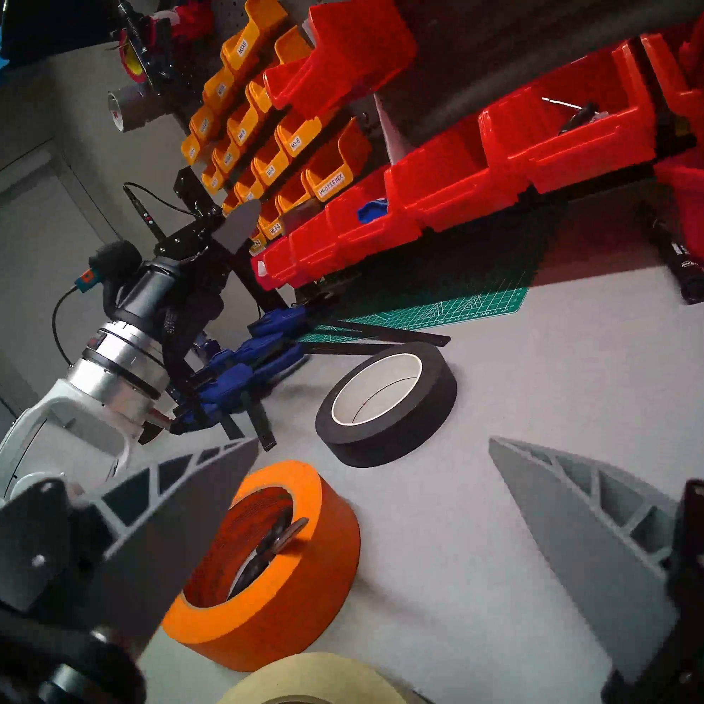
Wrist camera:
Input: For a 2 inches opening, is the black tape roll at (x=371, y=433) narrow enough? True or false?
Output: false
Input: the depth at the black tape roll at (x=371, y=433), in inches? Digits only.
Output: 8.6
